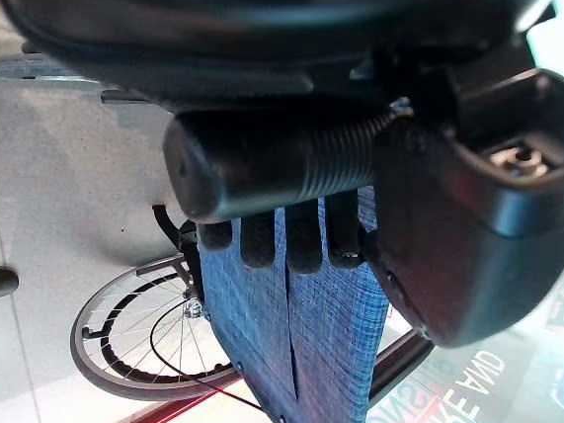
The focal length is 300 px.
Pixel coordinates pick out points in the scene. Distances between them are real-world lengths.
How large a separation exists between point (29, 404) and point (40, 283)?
345 mm

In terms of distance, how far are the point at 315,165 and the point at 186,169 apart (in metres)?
0.03

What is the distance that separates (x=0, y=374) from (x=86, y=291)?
25.7cm

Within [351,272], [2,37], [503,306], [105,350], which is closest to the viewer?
[503,306]

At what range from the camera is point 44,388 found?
74.4 centimetres

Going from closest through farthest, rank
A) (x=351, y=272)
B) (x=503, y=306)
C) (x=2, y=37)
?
1. (x=503, y=306)
2. (x=351, y=272)
3. (x=2, y=37)

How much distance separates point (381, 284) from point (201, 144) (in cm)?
6.4

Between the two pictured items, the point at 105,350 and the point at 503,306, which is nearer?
the point at 503,306

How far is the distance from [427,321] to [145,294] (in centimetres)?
85.3

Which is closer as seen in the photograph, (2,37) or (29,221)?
(2,37)

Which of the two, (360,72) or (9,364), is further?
(9,364)

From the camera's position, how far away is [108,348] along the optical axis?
0.61m

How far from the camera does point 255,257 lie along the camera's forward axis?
12.6 cm

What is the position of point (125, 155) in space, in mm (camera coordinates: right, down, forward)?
(-361, -129, 697)

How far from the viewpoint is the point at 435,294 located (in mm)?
65

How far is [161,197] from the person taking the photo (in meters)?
0.78

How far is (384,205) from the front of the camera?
7.5 centimetres

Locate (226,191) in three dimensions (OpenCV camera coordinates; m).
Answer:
(-0.013, -0.005, 0.069)

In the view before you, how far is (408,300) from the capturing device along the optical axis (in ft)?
0.24

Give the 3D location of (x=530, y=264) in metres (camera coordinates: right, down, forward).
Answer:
(0.044, 0.009, 0.052)

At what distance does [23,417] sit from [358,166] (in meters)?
1.08

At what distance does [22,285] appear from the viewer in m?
0.65

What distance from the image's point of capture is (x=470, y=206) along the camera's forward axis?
0.05m
